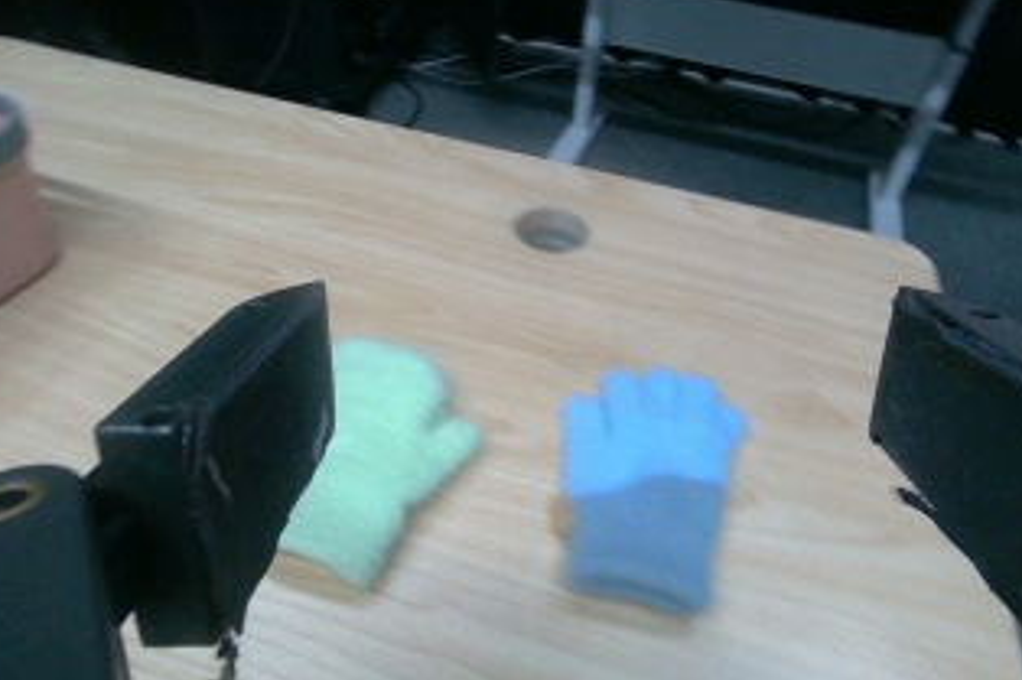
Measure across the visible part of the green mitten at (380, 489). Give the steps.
Real size ≈ 10.6 cm
Edges: (354, 585), (418, 353)
Size in pixels = √((418 - 354)² + (585 - 353)²) = 241 px
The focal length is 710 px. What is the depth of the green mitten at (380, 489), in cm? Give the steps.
Depth = focal length · real size / size in pixels = 710 · 10.6 / 241 = 31.2 cm
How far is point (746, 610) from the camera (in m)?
0.28
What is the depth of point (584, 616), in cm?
27.5
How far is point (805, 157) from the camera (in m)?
1.80
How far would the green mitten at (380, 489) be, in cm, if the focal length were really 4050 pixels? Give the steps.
Depth = focal length · real size / size in pixels = 4050 · 10.6 / 241 = 178.1 cm
